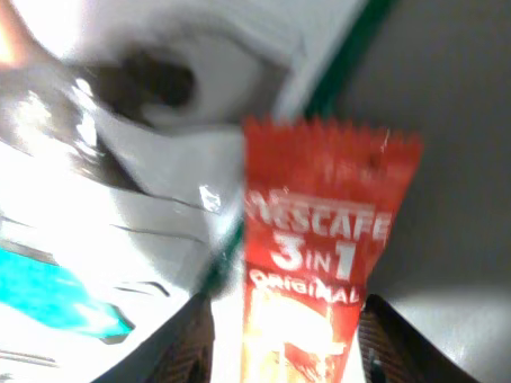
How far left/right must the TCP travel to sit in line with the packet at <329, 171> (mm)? 10 millimeters right
